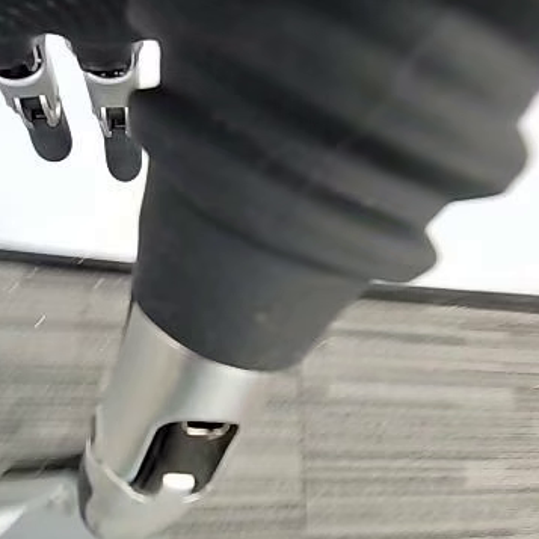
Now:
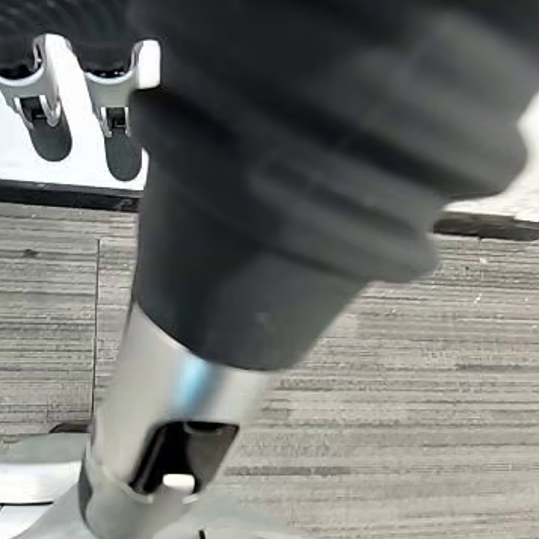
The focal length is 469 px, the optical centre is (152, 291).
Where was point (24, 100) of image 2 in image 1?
on the gripper
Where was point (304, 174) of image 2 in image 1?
on the gripper
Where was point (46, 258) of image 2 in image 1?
hidden
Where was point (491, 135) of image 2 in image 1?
on the gripper
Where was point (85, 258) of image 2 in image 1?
hidden
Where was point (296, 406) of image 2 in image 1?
[469, 474]
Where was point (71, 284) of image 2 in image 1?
hidden
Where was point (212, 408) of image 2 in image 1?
on the gripper
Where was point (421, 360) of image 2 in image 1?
out of view
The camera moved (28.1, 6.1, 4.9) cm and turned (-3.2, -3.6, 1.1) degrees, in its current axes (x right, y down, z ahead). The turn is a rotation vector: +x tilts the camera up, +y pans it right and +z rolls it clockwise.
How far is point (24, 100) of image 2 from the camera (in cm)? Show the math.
In image 1: it moves with the camera, so can't triangulate
Depth ≈ 14.3 cm
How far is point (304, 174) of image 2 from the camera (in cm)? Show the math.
In image 1: it moves with the camera, so can't triangulate
Depth ≈ 4.8 cm
